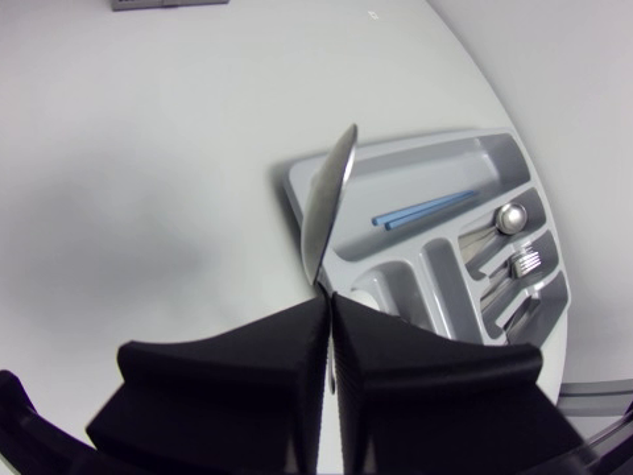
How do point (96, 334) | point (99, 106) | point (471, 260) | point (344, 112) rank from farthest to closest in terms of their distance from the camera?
1. point (471, 260)
2. point (344, 112)
3. point (99, 106)
4. point (96, 334)

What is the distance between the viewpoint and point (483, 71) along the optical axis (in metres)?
0.504

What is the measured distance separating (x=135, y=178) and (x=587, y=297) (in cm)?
83.5

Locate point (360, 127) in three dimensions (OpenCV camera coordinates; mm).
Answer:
(45, -114, 293)

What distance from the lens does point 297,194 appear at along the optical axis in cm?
20.9

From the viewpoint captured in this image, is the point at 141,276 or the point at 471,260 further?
the point at 471,260

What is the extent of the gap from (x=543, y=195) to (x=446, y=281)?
1.404ft

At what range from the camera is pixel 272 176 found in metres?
0.238

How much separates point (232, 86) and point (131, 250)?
0.167 metres

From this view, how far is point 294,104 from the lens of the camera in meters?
0.265

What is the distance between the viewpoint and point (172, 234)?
19.5 cm

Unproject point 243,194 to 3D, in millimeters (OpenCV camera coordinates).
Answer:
(-56, -32, 224)

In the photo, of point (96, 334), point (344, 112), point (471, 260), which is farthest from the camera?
point (471, 260)

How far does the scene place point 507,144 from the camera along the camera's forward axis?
1.171 ft

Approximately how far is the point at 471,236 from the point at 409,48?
1.011ft

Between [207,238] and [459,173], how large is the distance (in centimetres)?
30.8

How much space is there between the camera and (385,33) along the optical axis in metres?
0.372

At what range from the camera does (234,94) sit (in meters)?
0.240

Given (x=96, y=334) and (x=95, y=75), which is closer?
(x=96, y=334)

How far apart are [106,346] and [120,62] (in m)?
0.238

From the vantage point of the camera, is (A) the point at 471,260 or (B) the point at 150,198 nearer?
(B) the point at 150,198

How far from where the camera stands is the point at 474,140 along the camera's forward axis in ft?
1.015

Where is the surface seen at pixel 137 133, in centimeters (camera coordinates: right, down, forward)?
(-14.2, -7.9, 19.6)
